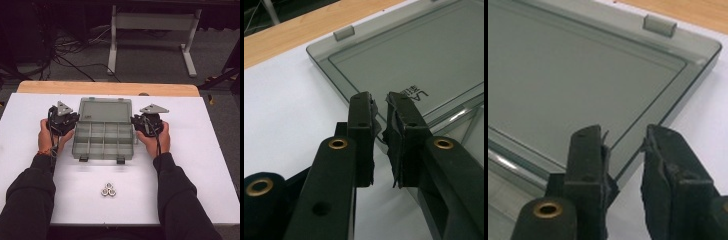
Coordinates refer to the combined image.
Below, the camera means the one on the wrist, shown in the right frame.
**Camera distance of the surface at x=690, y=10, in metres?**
about 0.300 metres

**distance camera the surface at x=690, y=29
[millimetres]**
about 244 millimetres

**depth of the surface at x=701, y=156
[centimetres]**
about 16.6 centimetres

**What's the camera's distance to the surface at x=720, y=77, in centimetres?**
about 20.7 centimetres

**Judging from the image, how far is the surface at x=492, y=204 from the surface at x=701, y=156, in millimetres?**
about 98 millimetres

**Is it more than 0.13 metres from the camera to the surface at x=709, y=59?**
yep

